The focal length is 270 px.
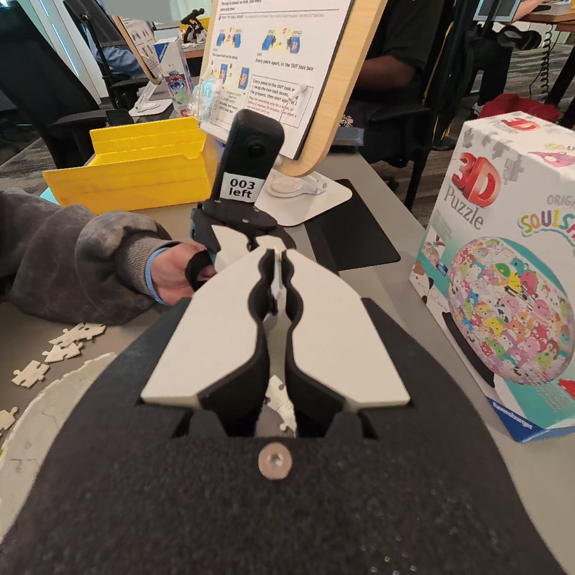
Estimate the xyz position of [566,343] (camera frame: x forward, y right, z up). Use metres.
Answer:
(0.180, 0.177, -0.034)

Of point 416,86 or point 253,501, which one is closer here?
point 253,501

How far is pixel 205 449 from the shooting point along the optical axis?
2.04 inches

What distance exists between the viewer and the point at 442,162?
1.947m

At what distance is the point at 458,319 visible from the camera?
28.1 cm

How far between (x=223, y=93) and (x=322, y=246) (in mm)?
297

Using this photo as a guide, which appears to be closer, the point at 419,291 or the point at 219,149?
the point at 419,291

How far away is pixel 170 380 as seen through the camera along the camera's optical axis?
6.7 centimetres

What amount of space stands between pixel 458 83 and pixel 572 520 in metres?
1.479

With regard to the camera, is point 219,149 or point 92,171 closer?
point 92,171

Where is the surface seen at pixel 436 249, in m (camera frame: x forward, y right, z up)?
(0.292, 0.158, 0.043)

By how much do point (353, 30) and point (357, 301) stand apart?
324mm

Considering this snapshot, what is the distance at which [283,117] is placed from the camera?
13.38 inches

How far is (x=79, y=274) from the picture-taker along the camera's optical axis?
0.308 m

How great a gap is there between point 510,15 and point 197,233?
2477 mm

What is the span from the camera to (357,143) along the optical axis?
0.612 meters

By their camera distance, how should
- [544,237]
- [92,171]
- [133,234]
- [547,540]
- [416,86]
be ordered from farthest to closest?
[416,86]
[92,171]
[133,234]
[547,540]
[544,237]

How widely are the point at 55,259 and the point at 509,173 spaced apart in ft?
1.569

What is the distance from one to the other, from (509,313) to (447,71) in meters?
0.759

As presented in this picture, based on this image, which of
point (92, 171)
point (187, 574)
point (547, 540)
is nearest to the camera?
point (187, 574)

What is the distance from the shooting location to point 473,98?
2.630m

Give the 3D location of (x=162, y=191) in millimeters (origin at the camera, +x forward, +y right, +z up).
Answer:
(501, -241, 186)

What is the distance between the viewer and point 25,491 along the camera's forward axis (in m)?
0.158
